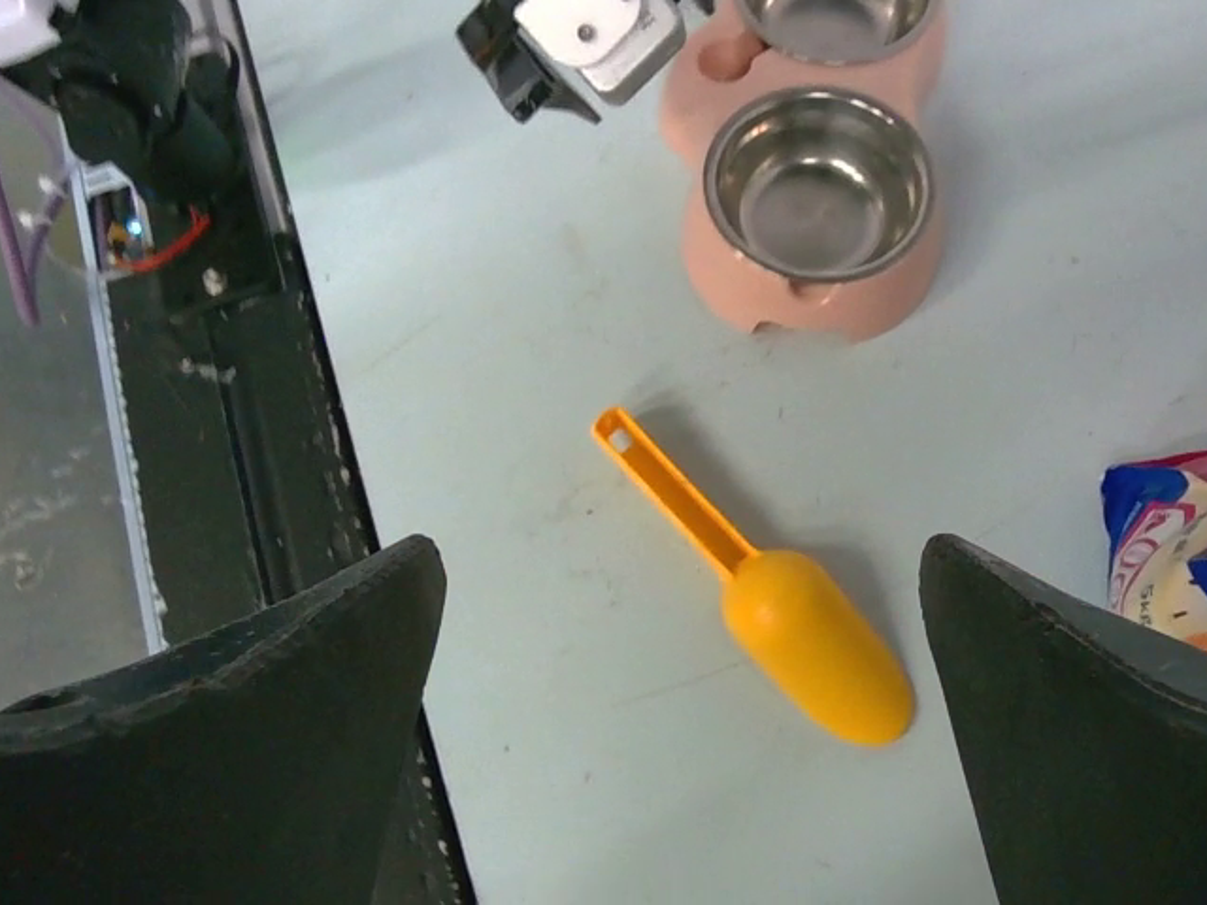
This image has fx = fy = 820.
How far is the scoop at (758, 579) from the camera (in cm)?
43.5
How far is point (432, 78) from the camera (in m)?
0.555
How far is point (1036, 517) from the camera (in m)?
0.457
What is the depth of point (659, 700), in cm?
43.3
